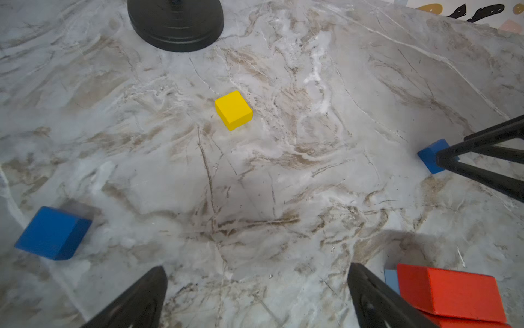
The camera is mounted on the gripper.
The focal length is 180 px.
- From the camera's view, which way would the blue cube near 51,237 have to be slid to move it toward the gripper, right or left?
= right
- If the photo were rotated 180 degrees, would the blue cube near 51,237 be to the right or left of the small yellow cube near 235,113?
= right
